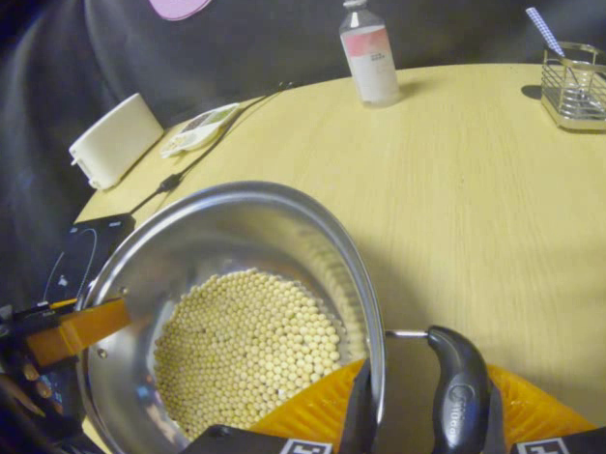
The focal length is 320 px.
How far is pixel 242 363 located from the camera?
0.213 metres

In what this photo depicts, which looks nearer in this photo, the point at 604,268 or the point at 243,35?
the point at 604,268

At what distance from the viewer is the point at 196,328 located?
24.8cm

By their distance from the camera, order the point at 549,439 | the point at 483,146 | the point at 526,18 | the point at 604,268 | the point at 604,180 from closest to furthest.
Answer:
the point at 549,439 → the point at 604,268 → the point at 604,180 → the point at 483,146 → the point at 526,18

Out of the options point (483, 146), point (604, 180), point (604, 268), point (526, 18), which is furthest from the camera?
point (526, 18)

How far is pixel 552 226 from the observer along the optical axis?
181mm

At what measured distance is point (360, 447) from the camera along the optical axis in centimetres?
7.2

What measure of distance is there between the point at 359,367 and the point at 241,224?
0.148 metres

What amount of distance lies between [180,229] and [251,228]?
72mm

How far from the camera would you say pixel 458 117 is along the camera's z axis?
1.063ft

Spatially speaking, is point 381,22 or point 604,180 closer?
point 604,180

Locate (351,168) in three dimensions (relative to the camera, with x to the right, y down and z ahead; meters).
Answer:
(0.049, -0.071, 0.324)

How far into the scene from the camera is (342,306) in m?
0.182

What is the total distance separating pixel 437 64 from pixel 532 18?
255 millimetres

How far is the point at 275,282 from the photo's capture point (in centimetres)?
24.2

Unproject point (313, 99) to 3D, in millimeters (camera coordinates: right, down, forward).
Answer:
(2, -254, 511)

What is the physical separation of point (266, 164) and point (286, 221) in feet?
0.717

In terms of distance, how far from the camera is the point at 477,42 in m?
0.398

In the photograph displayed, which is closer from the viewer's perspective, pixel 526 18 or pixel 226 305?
pixel 226 305

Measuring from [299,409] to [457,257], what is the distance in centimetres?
16.7

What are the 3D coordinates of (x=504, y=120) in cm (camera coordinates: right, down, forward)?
(22.5, -15.2, 29.0)

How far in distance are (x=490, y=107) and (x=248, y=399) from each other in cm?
44.0

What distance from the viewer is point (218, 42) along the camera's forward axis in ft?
1.854
